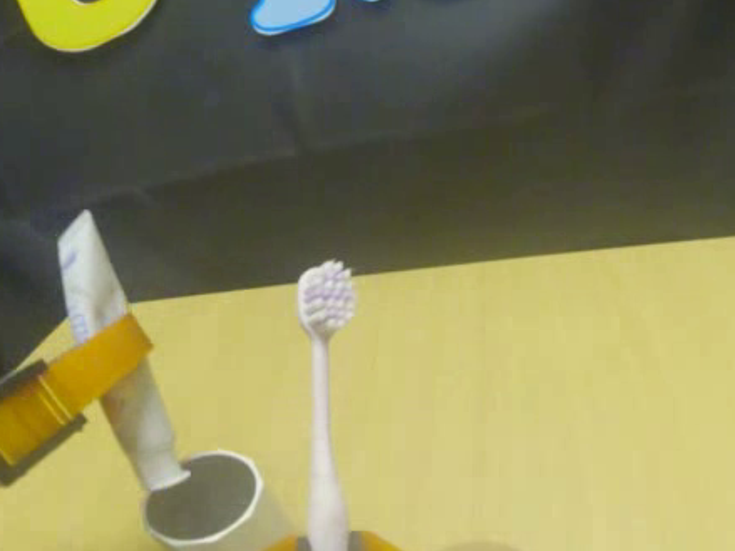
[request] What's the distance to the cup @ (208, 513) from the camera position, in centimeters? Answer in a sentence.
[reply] Along the camera's viewing axis, the cup @ (208, 513) is 29.3 centimeters out.
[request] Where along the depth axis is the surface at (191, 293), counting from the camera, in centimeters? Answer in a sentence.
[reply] The z-distance from the camera to the surface at (191, 293) is 83.9 centimeters.
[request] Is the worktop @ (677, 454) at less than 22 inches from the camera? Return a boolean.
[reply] True
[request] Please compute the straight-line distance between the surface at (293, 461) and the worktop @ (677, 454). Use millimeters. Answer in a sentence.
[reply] As the crow flies, the surface at (293, 461) to the worktop @ (677, 454) is 306 millimeters.
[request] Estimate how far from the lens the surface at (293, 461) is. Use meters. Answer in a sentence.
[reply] Along the camera's viewing axis, the surface at (293, 461) is 0.417 meters out.
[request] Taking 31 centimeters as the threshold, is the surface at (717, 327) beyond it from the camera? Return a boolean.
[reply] True
